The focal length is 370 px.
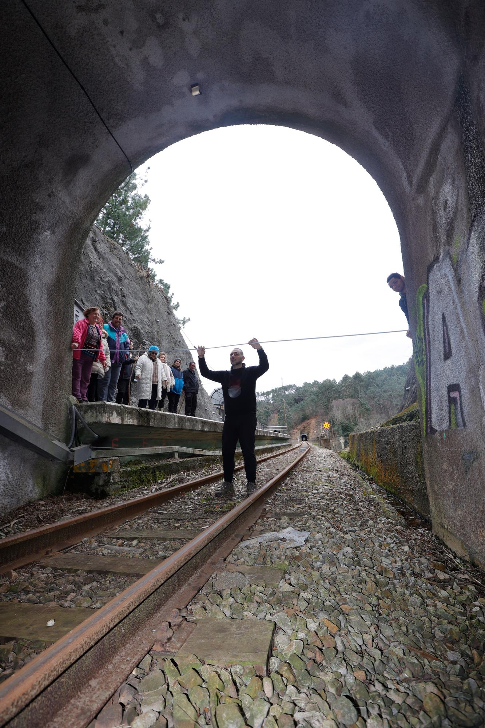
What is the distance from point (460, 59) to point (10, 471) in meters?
5.56

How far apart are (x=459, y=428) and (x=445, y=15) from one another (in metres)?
2.68

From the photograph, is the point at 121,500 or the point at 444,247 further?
the point at 121,500

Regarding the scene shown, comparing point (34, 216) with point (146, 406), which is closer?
point (34, 216)

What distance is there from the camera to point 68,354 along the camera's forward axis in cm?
543

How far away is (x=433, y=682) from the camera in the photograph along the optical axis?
4.57 feet

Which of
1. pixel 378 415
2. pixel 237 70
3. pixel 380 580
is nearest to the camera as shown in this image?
pixel 380 580

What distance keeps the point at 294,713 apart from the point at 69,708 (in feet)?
2.47

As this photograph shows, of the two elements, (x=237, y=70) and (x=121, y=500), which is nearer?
(x=237, y=70)

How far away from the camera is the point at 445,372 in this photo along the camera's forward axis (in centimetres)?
280

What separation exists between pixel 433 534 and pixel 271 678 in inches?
91.6

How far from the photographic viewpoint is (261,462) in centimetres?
1088

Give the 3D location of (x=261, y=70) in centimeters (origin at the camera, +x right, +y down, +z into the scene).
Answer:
(20, -312, 390)

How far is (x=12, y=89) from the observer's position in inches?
149

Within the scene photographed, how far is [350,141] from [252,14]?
59.5 inches

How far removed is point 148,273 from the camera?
2302cm

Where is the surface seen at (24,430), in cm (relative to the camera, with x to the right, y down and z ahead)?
(-260, 80, 438)

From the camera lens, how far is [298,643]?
1619mm

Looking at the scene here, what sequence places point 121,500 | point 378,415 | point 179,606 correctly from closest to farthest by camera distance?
point 179,606 < point 121,500 < point 378,415

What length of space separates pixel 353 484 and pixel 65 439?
15.1 ft

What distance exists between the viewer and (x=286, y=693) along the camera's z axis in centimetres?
133

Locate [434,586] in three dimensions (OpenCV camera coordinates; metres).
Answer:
(1.15, 1.34, 2.21)

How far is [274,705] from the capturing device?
1275 millimetres
